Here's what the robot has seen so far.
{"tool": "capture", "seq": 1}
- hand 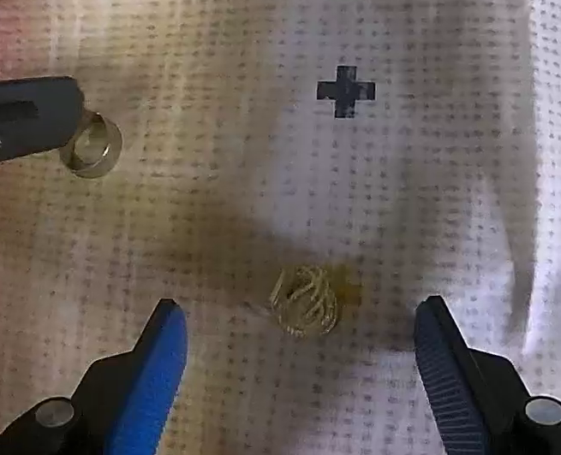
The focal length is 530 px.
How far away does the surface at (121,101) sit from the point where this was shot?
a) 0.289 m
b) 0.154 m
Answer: b
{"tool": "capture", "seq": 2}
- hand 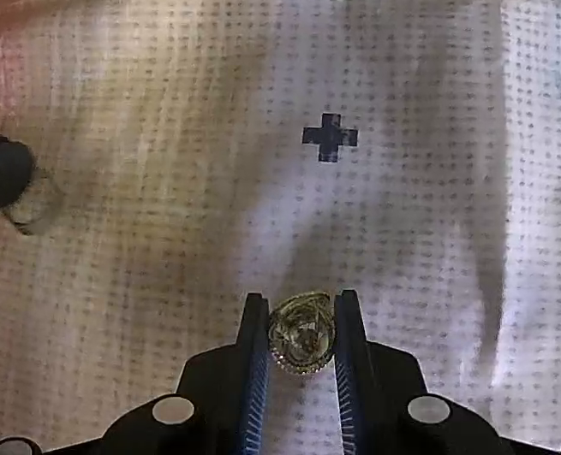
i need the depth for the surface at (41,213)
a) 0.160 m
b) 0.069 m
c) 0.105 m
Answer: a
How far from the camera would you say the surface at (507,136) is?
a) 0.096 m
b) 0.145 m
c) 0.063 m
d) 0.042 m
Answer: b
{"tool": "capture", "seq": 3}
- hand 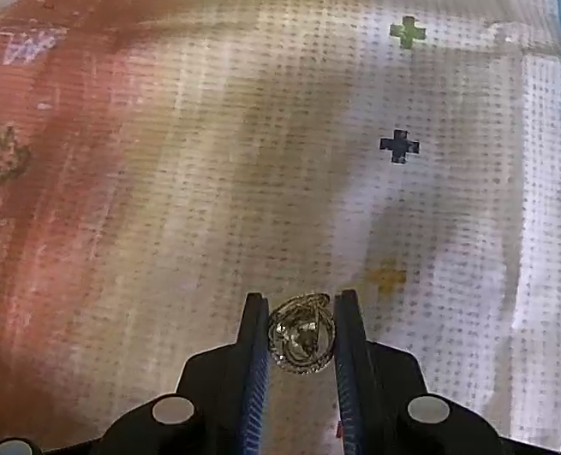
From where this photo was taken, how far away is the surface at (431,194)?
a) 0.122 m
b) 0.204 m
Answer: b
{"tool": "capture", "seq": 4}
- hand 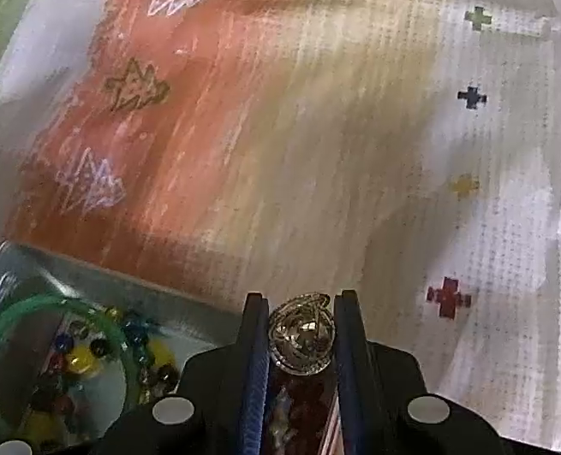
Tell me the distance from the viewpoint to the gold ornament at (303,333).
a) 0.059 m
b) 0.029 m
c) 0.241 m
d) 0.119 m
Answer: d
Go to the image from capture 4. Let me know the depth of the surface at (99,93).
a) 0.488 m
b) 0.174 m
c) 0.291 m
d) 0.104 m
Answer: c
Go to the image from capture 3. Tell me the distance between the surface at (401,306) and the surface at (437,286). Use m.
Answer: 0.016 m
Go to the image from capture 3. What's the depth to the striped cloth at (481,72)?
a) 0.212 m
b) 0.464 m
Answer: a
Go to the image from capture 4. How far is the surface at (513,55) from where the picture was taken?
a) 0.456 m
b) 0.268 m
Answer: b
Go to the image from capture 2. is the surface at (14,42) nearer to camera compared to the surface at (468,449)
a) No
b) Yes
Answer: a
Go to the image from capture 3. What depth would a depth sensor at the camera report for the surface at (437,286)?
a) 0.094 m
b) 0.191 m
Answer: b
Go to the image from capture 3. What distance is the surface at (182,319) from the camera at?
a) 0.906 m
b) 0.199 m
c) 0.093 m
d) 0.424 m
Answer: b
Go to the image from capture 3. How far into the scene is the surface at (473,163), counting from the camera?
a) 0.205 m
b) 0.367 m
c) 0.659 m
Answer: a
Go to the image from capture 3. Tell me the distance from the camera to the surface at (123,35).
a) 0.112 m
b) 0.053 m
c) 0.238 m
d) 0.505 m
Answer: c
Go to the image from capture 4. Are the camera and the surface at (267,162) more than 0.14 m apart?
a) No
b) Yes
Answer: b
